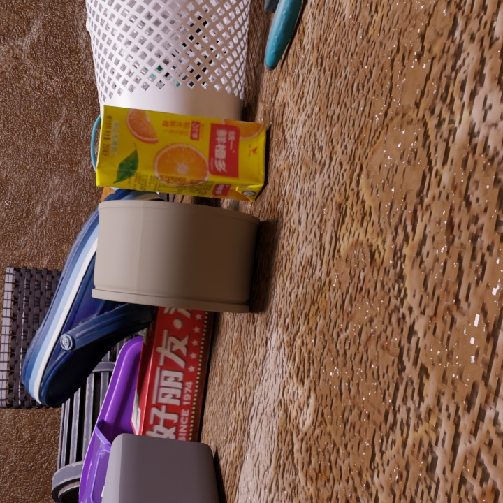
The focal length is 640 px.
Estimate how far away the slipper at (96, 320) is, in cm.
63.2
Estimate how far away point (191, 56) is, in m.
0.719
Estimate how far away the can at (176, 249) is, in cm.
50.5
